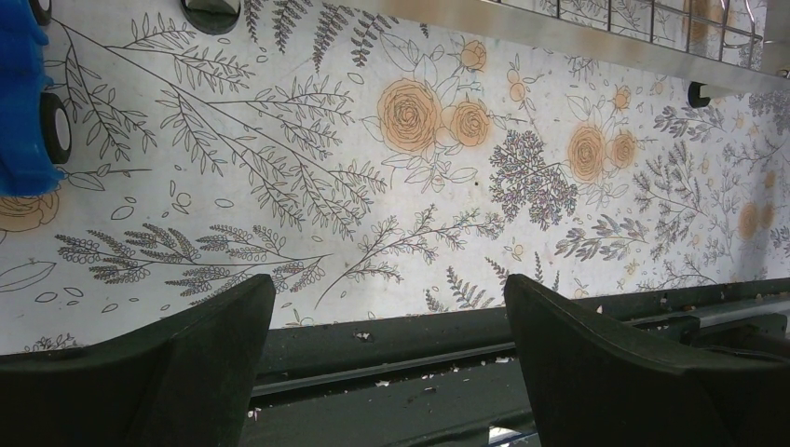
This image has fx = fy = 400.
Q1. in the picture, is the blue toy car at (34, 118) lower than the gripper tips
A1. no

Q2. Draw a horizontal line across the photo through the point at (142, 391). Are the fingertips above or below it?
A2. above

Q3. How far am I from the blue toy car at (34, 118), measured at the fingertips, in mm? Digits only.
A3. 127

